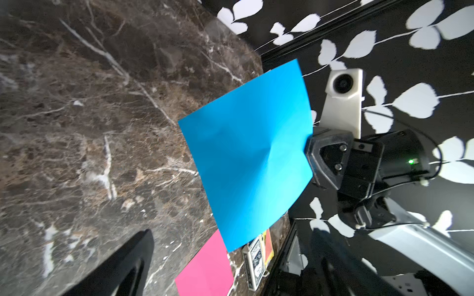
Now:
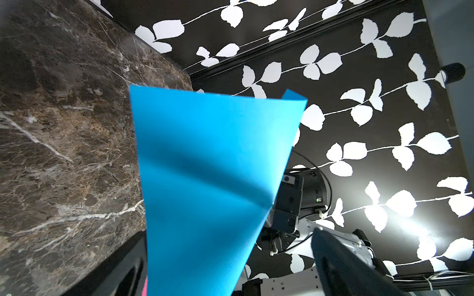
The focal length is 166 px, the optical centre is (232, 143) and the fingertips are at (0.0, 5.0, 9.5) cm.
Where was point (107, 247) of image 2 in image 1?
[195, 198]
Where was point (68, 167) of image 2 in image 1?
[173, 129]
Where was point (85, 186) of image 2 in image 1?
[183, 146]
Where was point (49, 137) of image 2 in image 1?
[163, 104]
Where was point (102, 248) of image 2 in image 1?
[192, 197]
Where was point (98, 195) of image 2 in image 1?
[190, 155]
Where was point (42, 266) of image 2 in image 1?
[159, 197]
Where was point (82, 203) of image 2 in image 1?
[180, 159]
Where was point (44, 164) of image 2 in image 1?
[160, 124]
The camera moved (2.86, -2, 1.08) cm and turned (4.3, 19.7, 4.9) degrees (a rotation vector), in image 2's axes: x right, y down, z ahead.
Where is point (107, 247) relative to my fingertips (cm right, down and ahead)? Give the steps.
Match in image 1: (195, 198)
Lens distortion: small
Without the rotation = (195, 198) rotated by (-4.3, -19.7, -4.9) degrees = (132, 228)
Parallax in x = 132 - 107 = 25 px
Pixels from centre = 132 - 232 = -100 px
Depth = (focal length * move right - pixels from centre * move ahead) / parallax = (166 * 2.86 - (-100) * 1.08) / 25 = (474.76 - (-108)) / 25 = 582.76 / 25 = 23.3 cm
Right of the camera ~ -17.6 cm
Down from the camera ~ 13.7 cm
From the fingertips = (right, down, depth) - fingertips = (-17.6, 13.7, 23.3) - (0.0, 5.0, 9.5) = (-17.6, 8.7, 13.8) cm
Between the fingers? no
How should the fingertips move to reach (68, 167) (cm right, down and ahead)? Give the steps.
Match in image 1: (173, 129)
Lens distortion: small
Without the rotation = (173, 129) rotated by (-4.3, -19.7, -4.9) degrees = (96, 149)
Parallax in x = 96 - 68 = 28 px
Pixels from centre = 96 - 232 = -136 px
Depth = (focal length * move right - pixels from centre * move ahead) / parallax = (166 * 2.86 - (-136) * 1.08) / 28 = (474.76 - (-146.88)) / 28 = 621.64 / 28 = 22.2 cm
Right of the camera ~ -22.1 cm
Down from the camera ~ 3.0 cm
From the fingertips = (right, down, depth) - fingertips = (-22.1, 3.0, 22.2) - (0.0, 5.0, 9.5) = (-22.1, -2.0, 12.7) cm
Between the fingers? no
